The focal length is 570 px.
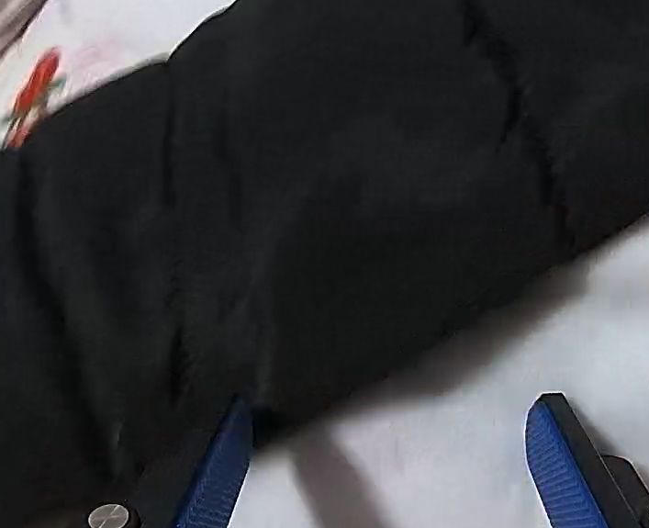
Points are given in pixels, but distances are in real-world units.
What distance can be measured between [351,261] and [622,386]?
0.064 meters

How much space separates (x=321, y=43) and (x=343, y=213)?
4.7cm

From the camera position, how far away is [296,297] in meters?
0.129

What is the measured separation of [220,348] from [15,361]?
66 mm

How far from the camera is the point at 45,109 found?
0.305 m

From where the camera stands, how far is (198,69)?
0.550ft

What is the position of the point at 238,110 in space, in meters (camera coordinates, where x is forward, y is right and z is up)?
(0.150, -0.024, 0.042)

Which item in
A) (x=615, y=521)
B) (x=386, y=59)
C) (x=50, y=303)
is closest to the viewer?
(x=615, y=521)

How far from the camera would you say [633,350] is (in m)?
0.102

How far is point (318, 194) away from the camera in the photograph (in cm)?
13.1

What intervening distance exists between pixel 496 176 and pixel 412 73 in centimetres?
3.2

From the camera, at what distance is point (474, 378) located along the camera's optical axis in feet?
0.400

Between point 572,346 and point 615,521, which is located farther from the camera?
point 572,346

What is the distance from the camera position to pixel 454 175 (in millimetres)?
116

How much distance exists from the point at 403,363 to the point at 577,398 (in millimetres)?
41

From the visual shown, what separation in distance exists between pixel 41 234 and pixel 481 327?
132 mm

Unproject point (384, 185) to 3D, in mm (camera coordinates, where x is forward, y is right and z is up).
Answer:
(123, 13, 17)

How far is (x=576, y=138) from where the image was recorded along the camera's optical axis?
0.105 meters

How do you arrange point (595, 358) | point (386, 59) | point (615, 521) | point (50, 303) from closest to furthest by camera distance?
point (615, 521)
point (595, 358)
point (386, 59)
point (50, 303)

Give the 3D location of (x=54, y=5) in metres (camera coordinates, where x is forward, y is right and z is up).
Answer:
(0.389, -0.225, 0.208)

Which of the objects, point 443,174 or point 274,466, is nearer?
point 443,174

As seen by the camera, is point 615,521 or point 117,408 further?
point 117,408

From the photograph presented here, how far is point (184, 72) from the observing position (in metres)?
0.173
